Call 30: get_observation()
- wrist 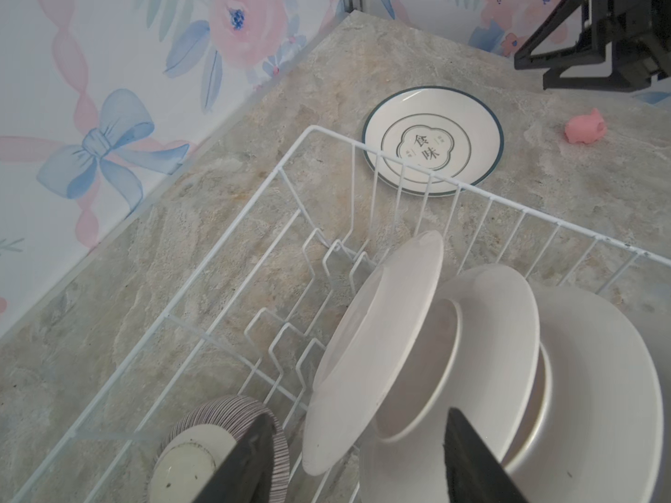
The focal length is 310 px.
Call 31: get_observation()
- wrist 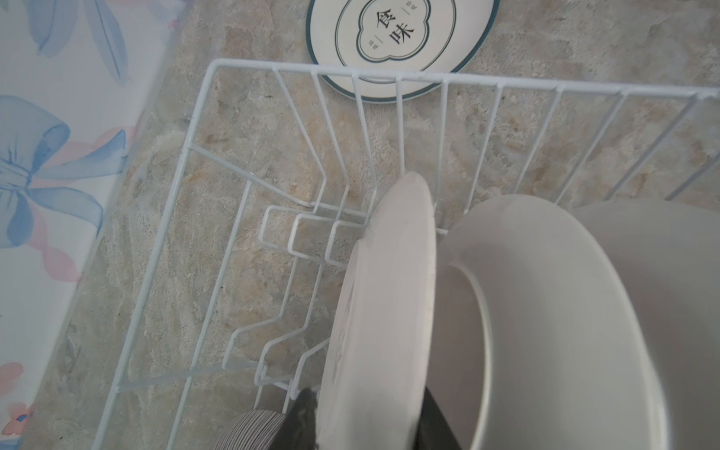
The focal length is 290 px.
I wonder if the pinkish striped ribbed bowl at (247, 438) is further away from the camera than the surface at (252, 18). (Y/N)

N

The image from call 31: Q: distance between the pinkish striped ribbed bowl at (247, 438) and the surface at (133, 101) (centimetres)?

40.3

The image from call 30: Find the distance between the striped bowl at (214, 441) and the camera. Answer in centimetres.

23.3

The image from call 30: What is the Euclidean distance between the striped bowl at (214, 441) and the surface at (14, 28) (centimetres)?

38.9

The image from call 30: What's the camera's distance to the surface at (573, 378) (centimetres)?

15.4

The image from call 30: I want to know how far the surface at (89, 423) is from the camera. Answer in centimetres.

32.7

